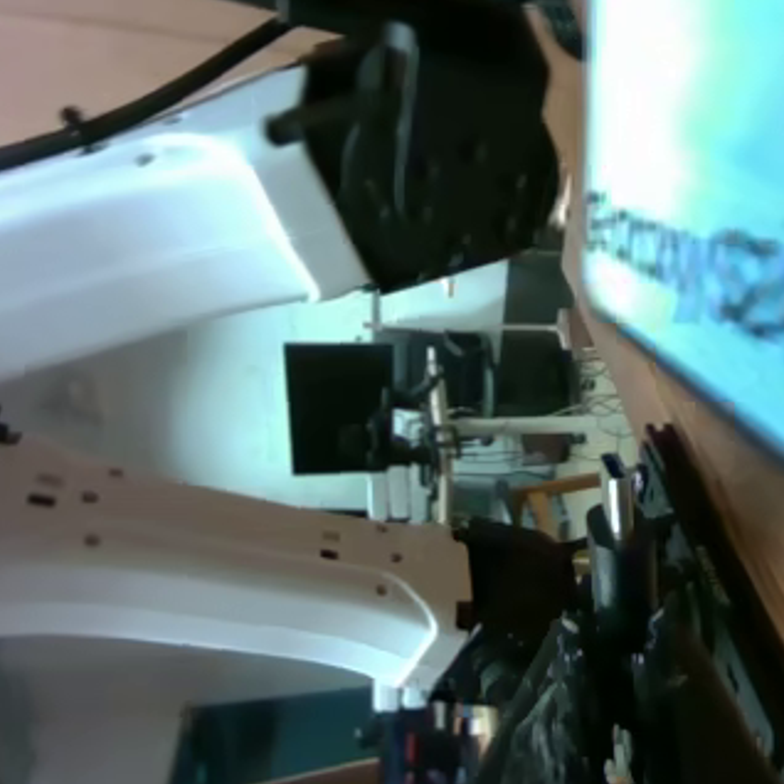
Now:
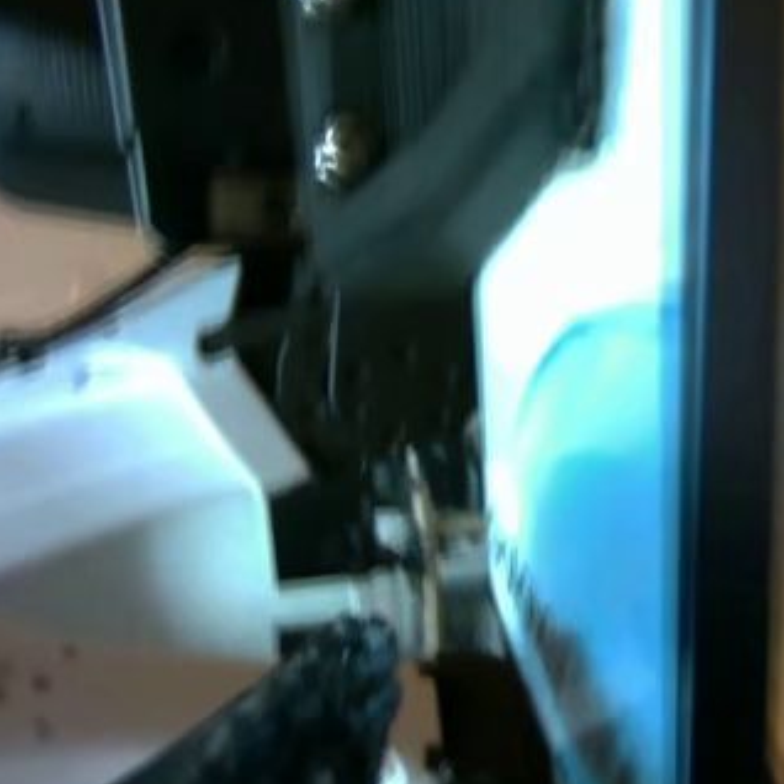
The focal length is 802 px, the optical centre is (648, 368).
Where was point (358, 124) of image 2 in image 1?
moved
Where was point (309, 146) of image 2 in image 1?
moved
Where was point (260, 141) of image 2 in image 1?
moved
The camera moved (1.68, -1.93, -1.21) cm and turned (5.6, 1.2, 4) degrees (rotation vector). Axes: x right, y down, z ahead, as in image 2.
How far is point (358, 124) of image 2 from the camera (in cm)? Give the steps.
Match in image 1: it moved, so can't triangulate
Depth ≈ 10.1 cm
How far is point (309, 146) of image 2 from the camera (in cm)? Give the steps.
Match in image 1: it moved, so can't triangulate
Depth ≈ 10.6 cm
